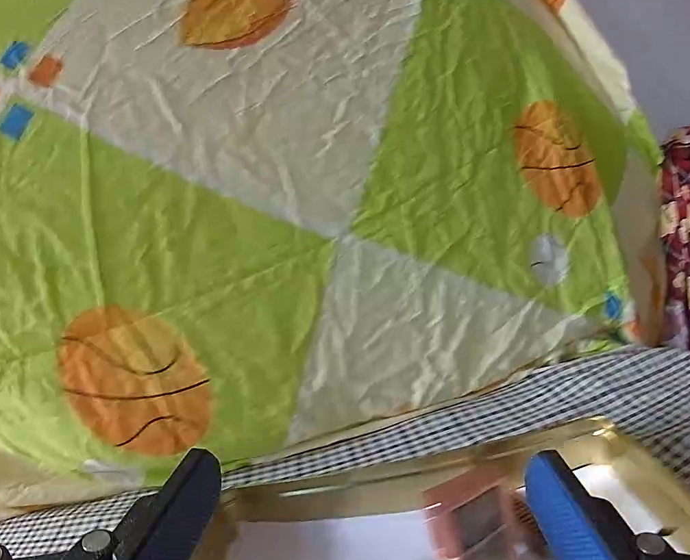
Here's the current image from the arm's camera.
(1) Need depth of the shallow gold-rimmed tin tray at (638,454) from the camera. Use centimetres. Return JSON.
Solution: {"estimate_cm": 19.4}
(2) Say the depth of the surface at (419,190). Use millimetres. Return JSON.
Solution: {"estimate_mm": 442}
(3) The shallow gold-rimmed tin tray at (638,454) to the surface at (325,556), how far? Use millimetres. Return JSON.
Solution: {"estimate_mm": 215}
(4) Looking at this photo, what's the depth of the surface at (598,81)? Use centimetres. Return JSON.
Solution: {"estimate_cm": 53.1}
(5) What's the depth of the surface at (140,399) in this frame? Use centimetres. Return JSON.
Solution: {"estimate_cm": 36.5}
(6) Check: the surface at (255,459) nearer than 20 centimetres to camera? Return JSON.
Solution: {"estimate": false}
